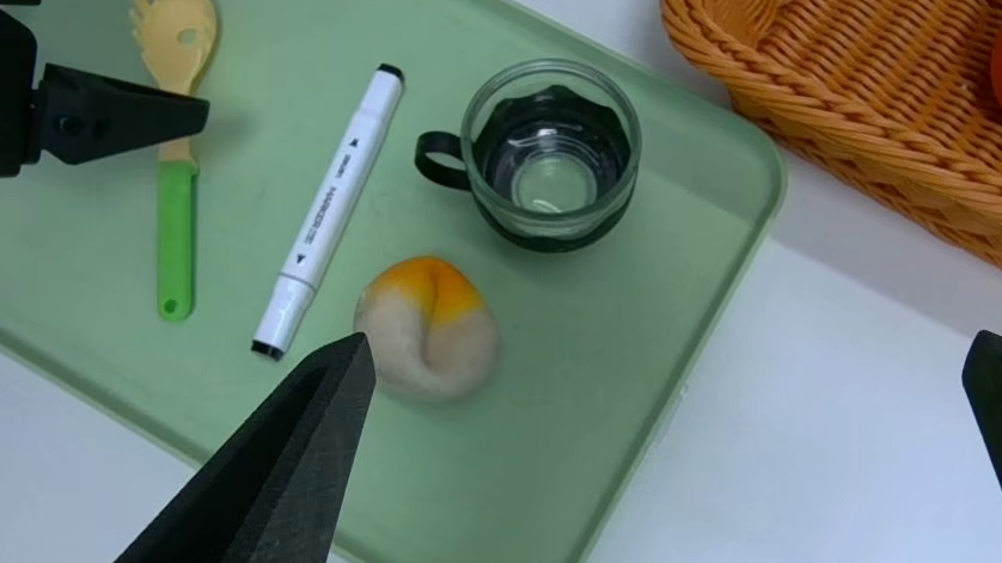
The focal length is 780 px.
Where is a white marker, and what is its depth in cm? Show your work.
Position in the image: (298, 282)
Edges: (265, 355), (393, 67)
Apparent size = √((393 − 265)² + (355 − 67)²) = 315 px
True size ≈ 15.2 cm
Distance = focal length × true size ÷ apparent size = 780 × 15.2 ÷ 315 = 37.6 cm
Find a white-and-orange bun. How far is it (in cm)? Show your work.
Position in the image: (426, 322)
Edges: (397, 265), (458, 397)
Apparent size = √((458 − 397)² + (397 − 265)²) = 145 px
True size ≈ 6.0 cm
Distance = focal length × true size ÷ apparent size = 780 × 6.0 ÷ 145 = 32.3 cm
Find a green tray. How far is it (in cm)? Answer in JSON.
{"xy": [489, 477], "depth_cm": 34.4}
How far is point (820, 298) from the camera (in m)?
0.37
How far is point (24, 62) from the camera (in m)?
0.25
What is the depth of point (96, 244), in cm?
36.2
